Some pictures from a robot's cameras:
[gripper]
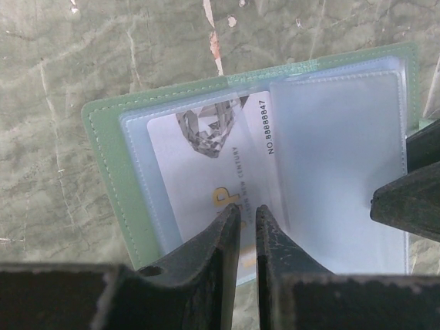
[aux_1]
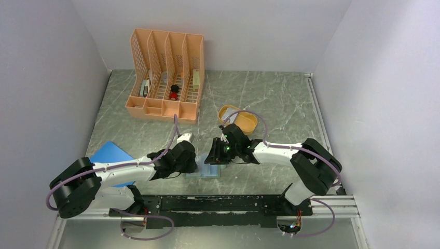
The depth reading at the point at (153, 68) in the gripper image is 13.9 centimetres.
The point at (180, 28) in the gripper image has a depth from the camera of 13.8 centimetres.
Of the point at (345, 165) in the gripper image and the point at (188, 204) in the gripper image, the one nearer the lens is the point at (345, 165) in the gripper image.
